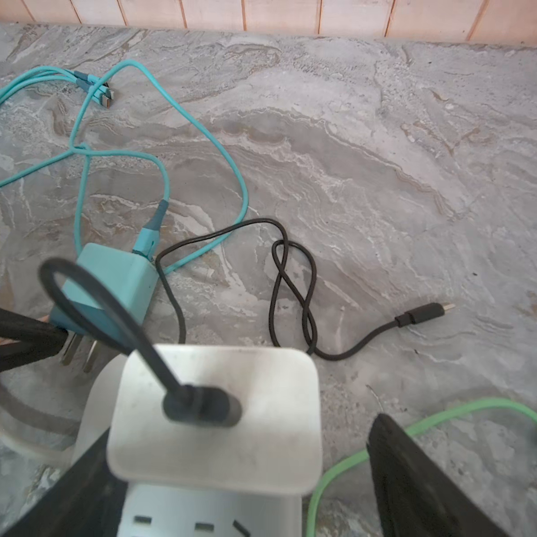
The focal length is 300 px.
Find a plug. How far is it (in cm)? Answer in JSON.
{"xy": [431, 310], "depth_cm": 15.6}
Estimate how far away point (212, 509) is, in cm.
11.6
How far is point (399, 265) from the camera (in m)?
0.18
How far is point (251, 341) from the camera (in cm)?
17.0
